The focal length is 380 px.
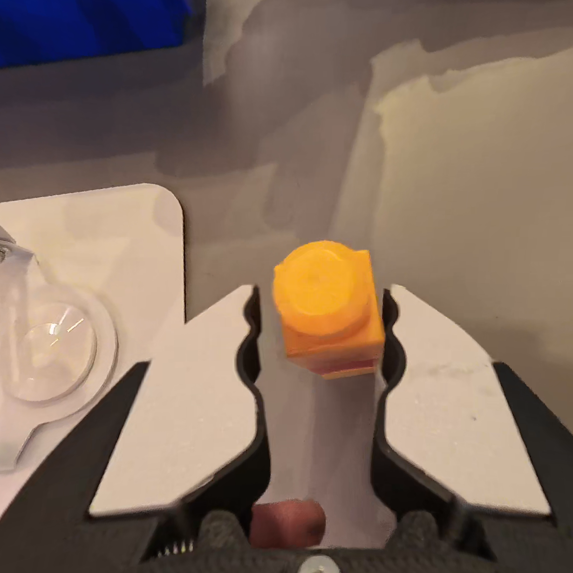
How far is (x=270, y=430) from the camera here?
0.707 ft

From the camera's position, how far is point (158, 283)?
10.04 inches

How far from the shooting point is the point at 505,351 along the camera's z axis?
0.205 m

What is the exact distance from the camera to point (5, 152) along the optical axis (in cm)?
31.5

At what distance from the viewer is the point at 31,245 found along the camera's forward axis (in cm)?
28.0

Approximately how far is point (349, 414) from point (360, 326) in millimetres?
118

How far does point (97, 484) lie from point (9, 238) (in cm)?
24.7

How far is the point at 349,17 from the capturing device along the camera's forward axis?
0.987ft

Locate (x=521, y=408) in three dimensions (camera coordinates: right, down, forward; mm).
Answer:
(50, 26, 72)

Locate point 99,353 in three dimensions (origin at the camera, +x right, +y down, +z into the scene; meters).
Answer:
(-0.113, 0.044, 0.241)

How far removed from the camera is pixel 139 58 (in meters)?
0.322

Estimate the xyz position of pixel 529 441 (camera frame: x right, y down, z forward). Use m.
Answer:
(0.047, 0.030, 0.065)

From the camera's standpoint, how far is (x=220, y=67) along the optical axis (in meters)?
0.306

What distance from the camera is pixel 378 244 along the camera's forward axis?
24.0cm
